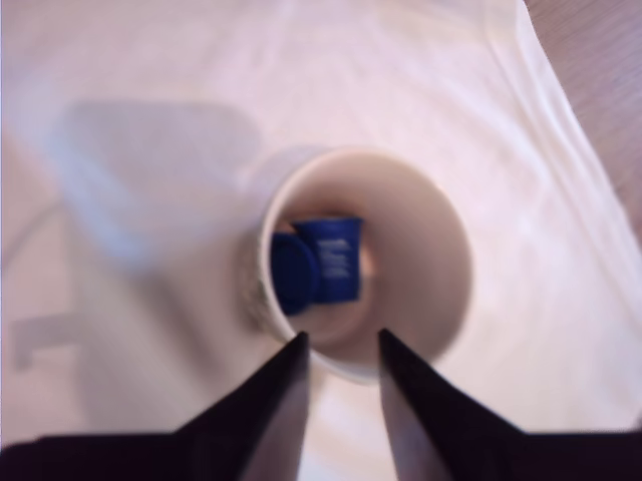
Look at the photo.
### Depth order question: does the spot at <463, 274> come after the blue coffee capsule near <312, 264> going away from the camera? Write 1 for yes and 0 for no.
0

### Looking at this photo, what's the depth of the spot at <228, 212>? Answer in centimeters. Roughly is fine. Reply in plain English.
The spot at <228, 212> sits about 26 cm away.

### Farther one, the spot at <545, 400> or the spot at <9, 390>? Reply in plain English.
The spot at <545, 400>.

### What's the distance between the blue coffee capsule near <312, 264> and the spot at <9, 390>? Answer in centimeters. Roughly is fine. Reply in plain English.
~15 cm

